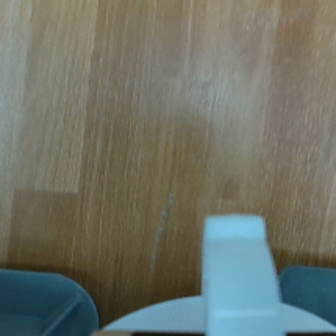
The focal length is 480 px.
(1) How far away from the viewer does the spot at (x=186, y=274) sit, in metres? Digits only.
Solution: 0.224
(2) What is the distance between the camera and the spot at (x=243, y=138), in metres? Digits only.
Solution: 0.221
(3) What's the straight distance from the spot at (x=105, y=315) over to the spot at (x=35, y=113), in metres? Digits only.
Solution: 0.097
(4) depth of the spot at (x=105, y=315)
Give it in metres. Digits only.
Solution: 0.223
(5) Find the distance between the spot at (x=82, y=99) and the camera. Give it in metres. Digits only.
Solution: 0.216
